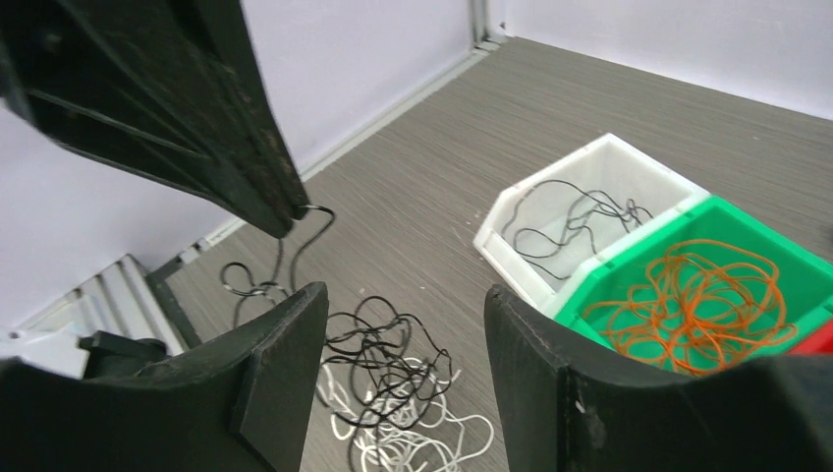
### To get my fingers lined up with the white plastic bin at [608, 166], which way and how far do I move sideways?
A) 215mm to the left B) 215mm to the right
B)

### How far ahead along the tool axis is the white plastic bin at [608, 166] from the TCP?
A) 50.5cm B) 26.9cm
B)

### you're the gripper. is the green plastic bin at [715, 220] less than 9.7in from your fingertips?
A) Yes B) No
B)

